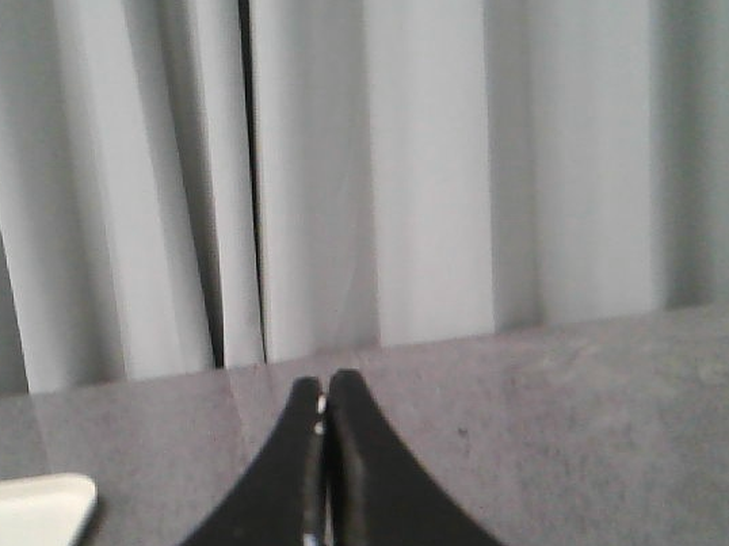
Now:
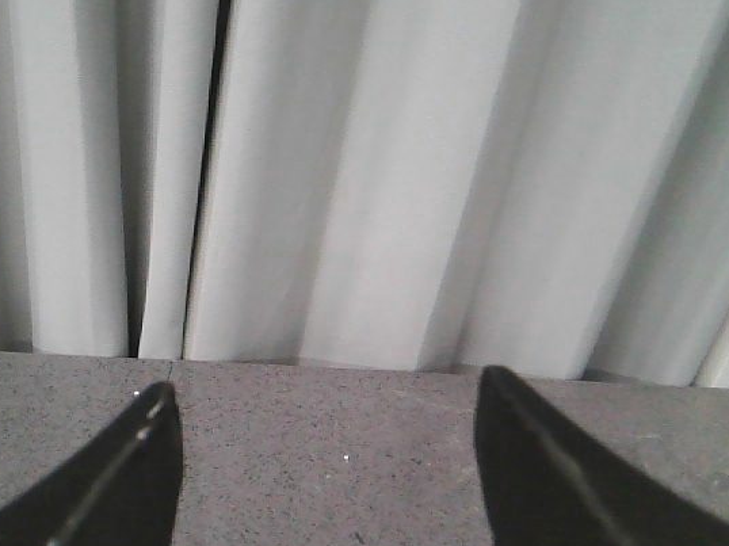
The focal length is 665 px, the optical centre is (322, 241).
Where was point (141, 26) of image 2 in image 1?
[182, 51]
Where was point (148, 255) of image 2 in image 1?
[218, 256]
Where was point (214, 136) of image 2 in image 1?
[255, 128]
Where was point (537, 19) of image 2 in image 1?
out of view
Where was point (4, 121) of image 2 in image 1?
[85, 163]
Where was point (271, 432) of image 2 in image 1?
hidden
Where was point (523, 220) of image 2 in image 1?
[554, 159]
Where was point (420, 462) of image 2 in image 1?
[515, 380]
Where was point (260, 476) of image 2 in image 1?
hidden
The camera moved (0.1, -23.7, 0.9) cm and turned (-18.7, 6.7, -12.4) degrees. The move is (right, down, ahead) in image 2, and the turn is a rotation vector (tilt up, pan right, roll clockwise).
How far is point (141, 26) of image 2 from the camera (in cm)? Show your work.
In image 1: (182, 51)
Lens distortion: small
With the camera's turn undone = (182, 51) rotated by (18.7, -6.7, 12.4) degrees = (146, -272)
Parallax in y = -272 - 26 = -298 px
Pixels from centre = -272 - 241 = -513 px
Depth = (focal length × move down - pixels from centre × move ahead) / parallax = (665 × (-23.7) - (-513) × 0.9) / (-298) = (-15760.5 - (-461.7)) / (-298) = -15298.8 / (-298) = 51.3 cm
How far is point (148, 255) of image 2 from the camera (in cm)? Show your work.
In image 1: (218, 256)
Lens distortion: small
With the camera's turn undone = (218, 256) rotated by (18.7, -6.7, 12.4) degrees = (152, -3)
Parallax in y = -3 - 255 = -258 px
Pixels from centre = -3 - 241 = -244 px
Depth = (focal length × move down - pixels from centre × move ahead) / parallax = (665 × (-23.7) - (-244) × 0.9) / (-258) = (-15760.5 - (-219.6)) / (-258) = -15540.9 / (-258) = 60.2 cm
